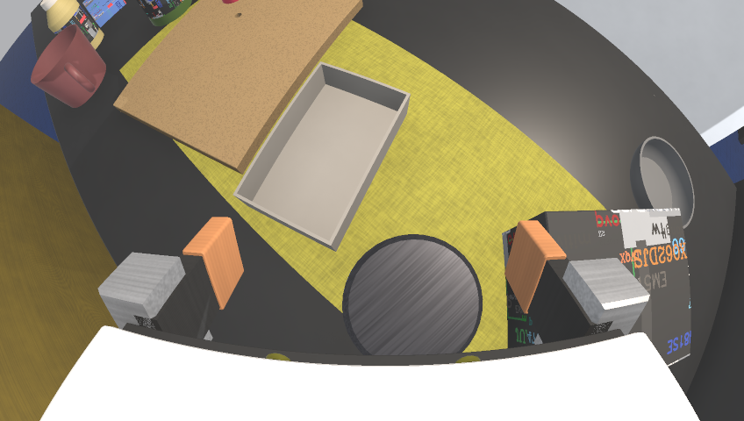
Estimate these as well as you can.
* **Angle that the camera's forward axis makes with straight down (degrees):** 15 deg
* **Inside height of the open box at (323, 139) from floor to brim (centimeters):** 3 centimeters
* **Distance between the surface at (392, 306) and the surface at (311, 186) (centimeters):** 11 centimeters
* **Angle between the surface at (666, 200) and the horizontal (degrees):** 0 deg
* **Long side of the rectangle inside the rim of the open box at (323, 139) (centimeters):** 12 centimeters
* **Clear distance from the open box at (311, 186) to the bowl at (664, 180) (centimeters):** 21 centimeters
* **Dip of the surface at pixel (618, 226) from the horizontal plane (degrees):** 0 deg
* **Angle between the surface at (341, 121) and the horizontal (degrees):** 0 deg
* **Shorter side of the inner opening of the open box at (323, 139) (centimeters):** 7 centimeters
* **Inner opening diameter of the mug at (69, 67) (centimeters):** 9 centimeters
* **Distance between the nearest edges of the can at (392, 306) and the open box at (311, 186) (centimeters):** 2 centimeters
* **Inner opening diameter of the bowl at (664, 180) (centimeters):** 9 centimeters
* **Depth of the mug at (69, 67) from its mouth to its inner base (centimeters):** 7 centimeters
